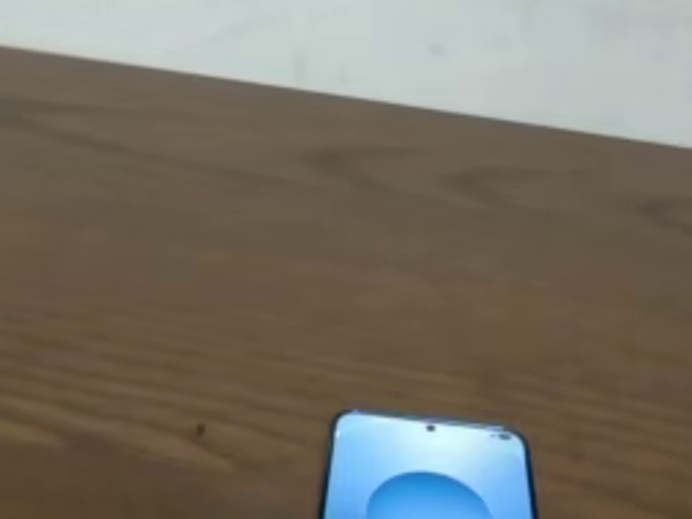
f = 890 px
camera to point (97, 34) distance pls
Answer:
60.8 centimeters
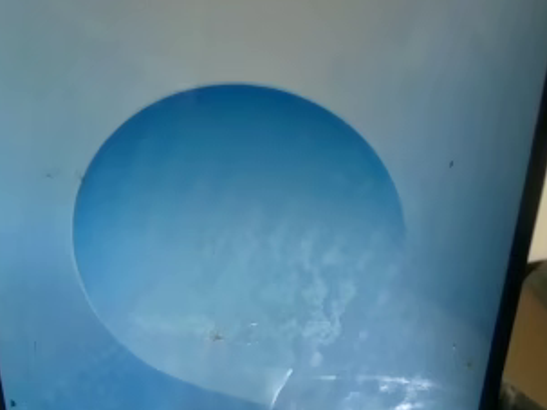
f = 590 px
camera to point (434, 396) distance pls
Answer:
7.9 centimeters
